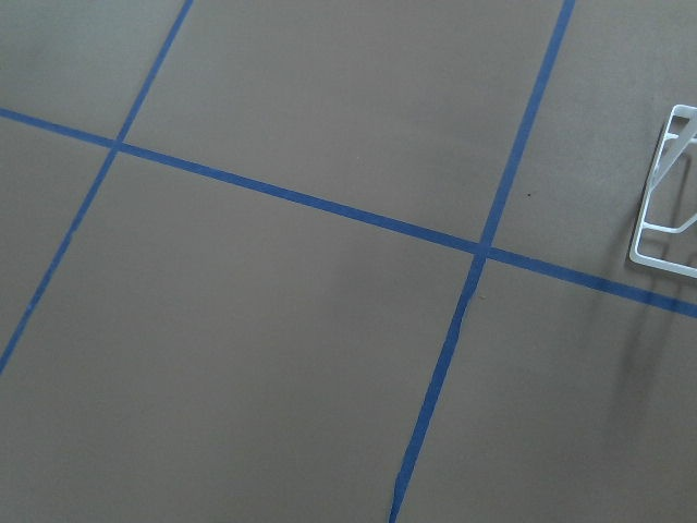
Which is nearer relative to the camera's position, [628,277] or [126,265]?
[628,277]

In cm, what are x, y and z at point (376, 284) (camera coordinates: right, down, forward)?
(2.2, 2.1, 42.3)

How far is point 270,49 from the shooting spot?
0.52 metres

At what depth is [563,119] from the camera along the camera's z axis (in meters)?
0.43

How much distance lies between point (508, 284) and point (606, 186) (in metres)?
0.11

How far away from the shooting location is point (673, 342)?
0.36 m

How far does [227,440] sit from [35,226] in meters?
0.31

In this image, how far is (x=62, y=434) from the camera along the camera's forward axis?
1.473 ft

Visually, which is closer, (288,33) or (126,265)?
(126,265)

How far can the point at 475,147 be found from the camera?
0.44 m

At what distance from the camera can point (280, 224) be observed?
1.510 ft

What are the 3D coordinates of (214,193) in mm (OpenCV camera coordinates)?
(-131, -64, 487)

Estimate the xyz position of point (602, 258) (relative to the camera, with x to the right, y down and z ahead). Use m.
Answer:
(0.194, -0.001, 0.387)

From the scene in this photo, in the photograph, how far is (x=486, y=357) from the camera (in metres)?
0.39

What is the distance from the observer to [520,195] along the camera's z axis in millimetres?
417

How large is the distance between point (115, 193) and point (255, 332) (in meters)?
0.22

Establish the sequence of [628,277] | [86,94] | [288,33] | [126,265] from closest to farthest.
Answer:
[628,277] → [126,265] → [288,33] → [86,94]

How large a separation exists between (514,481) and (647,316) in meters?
0.15

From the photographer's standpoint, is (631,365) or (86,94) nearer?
(631,365)

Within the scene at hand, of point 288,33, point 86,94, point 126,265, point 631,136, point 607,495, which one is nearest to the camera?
point 607,495

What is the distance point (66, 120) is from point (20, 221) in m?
0.12

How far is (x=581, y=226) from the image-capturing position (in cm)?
39.8

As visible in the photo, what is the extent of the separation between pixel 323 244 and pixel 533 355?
194mm
